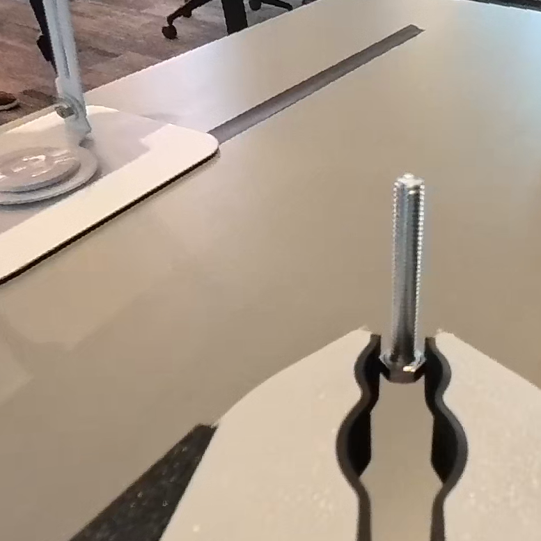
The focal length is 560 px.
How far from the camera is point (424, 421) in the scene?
0.772ft

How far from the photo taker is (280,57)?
654 millimetres

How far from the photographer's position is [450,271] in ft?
1.054

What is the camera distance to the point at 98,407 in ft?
0.909
